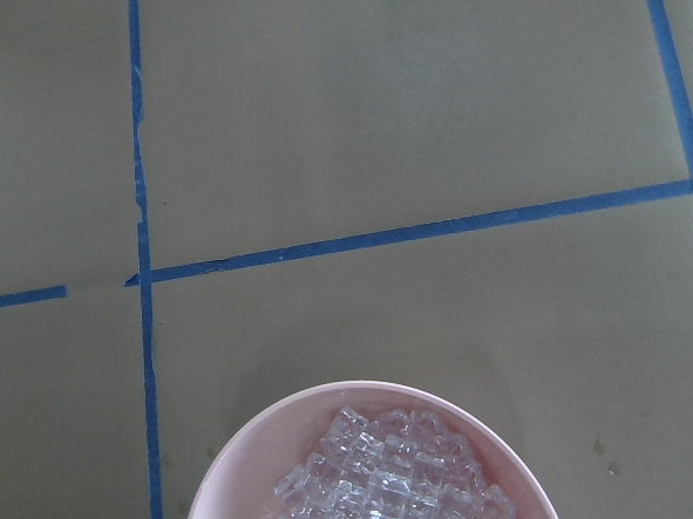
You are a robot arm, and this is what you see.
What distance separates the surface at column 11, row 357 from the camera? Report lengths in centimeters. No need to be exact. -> about 45 cm
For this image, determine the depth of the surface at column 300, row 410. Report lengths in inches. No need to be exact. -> about 12 in
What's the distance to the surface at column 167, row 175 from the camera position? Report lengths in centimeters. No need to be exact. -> about 44 cm
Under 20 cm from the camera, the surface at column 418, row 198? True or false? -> false
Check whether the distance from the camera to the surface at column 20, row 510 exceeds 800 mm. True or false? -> false
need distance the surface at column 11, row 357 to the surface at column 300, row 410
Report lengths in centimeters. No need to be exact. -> about 29 cm
